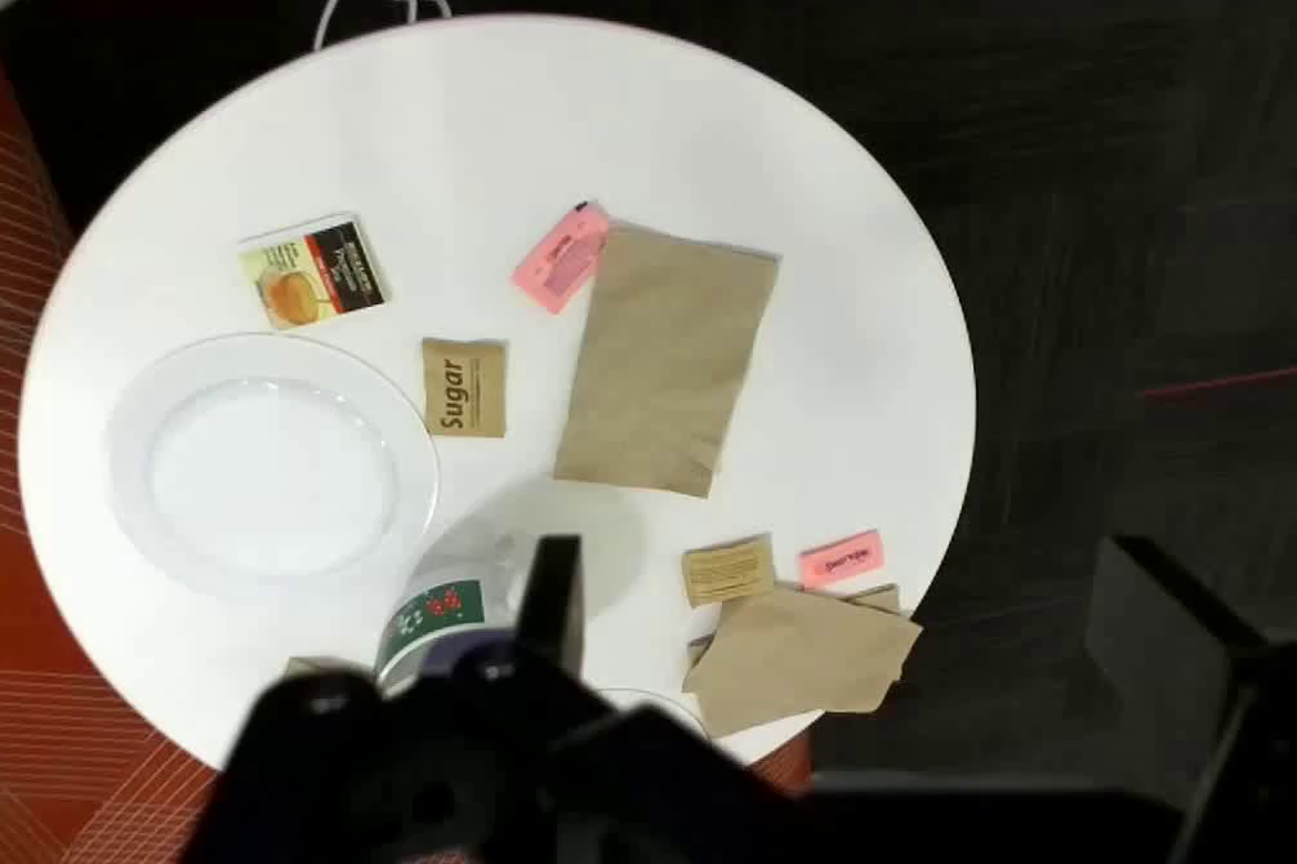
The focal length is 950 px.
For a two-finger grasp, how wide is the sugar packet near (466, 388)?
about 47 millimetres
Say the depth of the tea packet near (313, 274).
about 513 millimetres
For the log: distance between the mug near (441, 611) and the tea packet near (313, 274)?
about 205 millimetres
